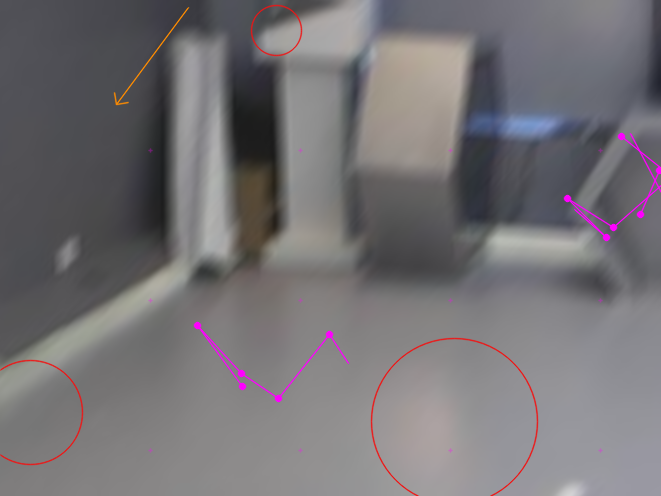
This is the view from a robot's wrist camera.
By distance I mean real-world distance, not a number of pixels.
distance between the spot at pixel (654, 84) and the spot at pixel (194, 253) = 1.06 metres
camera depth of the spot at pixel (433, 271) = 2.67 metres
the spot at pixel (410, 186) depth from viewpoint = 2.62 metres
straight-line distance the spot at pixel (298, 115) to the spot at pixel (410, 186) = 0.29 metres
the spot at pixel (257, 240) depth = 2.80 metres
